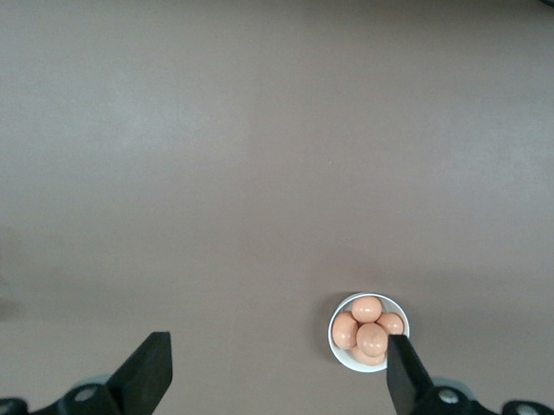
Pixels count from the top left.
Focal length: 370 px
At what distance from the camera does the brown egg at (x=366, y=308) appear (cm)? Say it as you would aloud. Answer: Fifty-three centimetres.
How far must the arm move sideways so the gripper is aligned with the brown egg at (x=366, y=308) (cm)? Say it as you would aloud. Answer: Right by ten centimetres.
